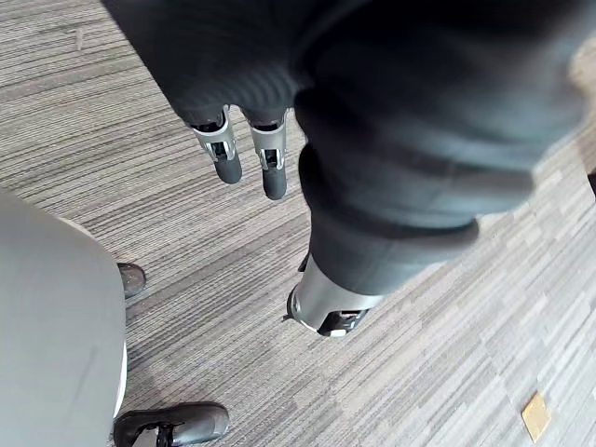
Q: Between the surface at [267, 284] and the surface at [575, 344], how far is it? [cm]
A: 118.0
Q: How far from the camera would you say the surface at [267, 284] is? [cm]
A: 59.0
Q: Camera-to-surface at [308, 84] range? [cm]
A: 6.7
